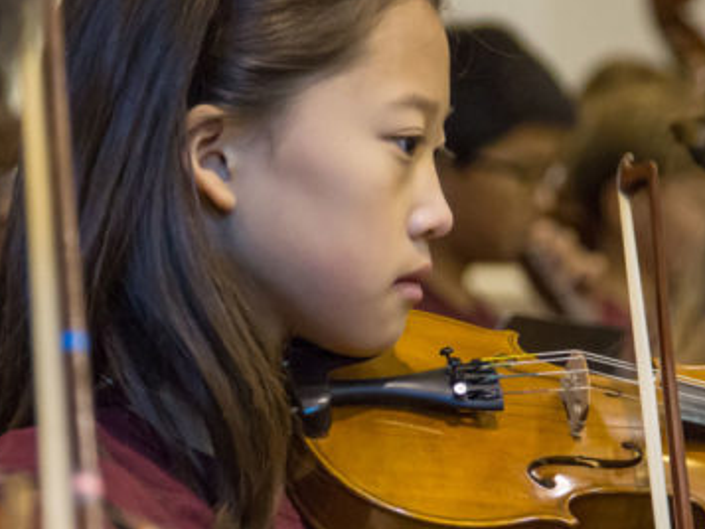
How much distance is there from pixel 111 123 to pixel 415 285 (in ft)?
0.77

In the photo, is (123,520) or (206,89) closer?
(123,520)

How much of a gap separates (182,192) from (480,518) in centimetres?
29

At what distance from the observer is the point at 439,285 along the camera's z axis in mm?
2905

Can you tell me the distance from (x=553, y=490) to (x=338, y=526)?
164 millimetres

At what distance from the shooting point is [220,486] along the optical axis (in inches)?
44.9

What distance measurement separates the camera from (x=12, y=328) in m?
1.16

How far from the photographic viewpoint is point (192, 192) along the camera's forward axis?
1.20m

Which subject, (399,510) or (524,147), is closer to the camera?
(399,510)

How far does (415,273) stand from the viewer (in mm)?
1227

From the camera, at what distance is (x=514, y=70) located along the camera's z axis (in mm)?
2926

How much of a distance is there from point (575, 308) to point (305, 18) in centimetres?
219

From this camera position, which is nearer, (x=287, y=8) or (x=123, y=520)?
(x=123, y=520)

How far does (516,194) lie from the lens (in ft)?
9.75

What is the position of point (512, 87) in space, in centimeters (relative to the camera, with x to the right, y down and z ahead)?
(25, -28, 293)

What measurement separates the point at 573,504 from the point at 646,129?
210 centimetres

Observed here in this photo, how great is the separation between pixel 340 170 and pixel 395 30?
112 mm

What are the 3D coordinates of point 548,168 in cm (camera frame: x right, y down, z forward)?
(33, -16, 312)

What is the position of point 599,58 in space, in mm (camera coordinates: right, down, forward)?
(747, -624, 5629)

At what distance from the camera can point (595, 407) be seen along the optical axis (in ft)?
4.43

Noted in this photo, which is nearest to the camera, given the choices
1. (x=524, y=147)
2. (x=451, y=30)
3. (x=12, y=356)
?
(x=12, y=356)

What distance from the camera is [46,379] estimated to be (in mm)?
704

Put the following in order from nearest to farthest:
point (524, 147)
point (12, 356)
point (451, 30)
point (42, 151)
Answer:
point (42, 151)
point (12, 356)
point (451, 30)
point (524, 147)
